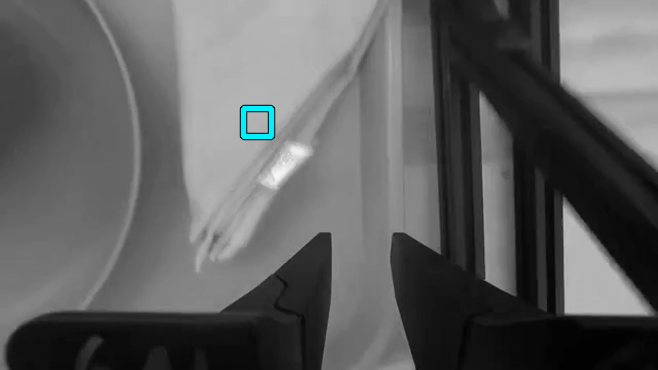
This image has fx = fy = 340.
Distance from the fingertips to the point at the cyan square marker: 114 mm.
